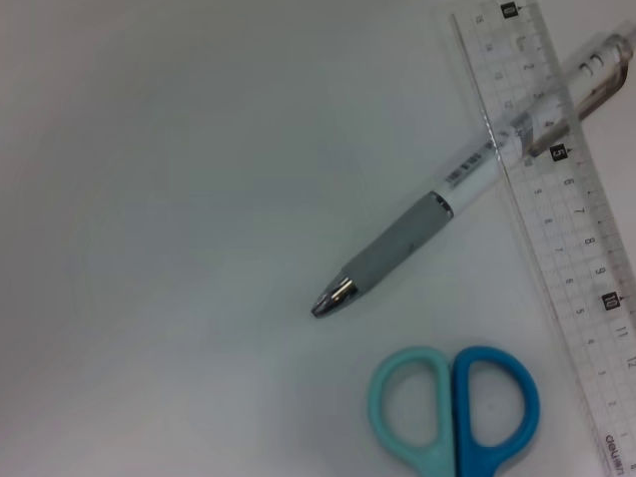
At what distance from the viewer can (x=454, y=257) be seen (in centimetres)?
20.1

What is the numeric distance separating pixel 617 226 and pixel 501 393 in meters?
0.07

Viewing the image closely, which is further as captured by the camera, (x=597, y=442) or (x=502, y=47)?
(x=502, y=47)

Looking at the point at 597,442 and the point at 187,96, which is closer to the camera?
the point at 597,442

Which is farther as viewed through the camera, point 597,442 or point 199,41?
point 199,41

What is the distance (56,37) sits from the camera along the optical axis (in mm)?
223

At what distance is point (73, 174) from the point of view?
8.39 inches

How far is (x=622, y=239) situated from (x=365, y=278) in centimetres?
8.6

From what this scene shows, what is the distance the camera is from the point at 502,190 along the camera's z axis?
0.20m

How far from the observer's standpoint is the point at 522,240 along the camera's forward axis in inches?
7.92

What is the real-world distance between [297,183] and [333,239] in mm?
23

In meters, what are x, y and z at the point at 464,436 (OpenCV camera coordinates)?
(0.045, 0.061, 0.188)

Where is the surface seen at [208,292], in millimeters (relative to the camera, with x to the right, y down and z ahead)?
(-36, 18, 203)

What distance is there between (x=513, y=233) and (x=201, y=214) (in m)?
0.10

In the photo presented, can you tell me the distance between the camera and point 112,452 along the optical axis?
19.4 centimetres

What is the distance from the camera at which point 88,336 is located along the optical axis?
0.20 meters

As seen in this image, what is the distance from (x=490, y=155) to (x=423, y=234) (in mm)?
36

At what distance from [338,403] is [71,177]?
0.12 m

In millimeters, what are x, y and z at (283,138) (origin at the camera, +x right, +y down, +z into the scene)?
(-12, -35, 212)

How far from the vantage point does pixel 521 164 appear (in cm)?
20.5

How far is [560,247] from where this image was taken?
20.0cm
